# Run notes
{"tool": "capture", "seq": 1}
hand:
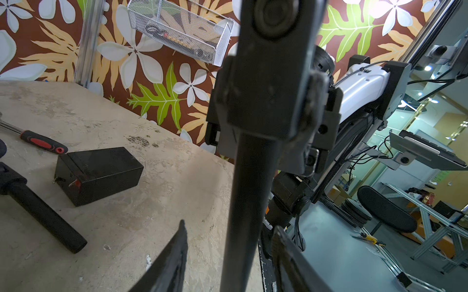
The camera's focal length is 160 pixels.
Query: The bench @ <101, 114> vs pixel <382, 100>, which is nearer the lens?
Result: pixel <382, 100>
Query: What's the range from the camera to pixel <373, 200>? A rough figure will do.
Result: about 118 cm
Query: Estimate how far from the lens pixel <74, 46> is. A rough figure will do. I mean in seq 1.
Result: about 57 cm
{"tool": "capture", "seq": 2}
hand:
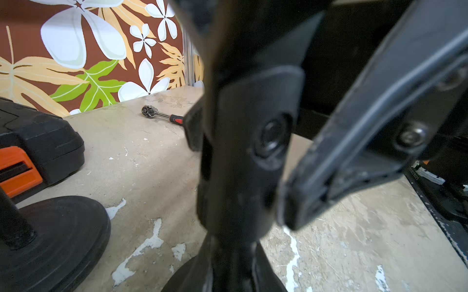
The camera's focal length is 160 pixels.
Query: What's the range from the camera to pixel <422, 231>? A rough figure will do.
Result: about 21 cm
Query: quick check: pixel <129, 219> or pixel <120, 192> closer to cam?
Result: pixel <129, 219>
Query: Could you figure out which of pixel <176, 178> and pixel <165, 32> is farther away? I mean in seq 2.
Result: pixel <165, 32>
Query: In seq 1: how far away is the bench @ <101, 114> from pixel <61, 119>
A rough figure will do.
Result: about 11 cm
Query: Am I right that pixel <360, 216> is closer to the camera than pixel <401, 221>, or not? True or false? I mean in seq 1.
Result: true
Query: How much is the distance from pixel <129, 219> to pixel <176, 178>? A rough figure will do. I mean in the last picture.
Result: about 8 cm
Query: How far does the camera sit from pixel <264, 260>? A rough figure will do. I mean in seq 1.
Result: about 33 cm
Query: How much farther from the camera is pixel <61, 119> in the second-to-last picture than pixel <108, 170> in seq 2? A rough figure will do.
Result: 14 cm
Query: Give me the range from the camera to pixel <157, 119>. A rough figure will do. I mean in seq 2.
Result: about 41 cm
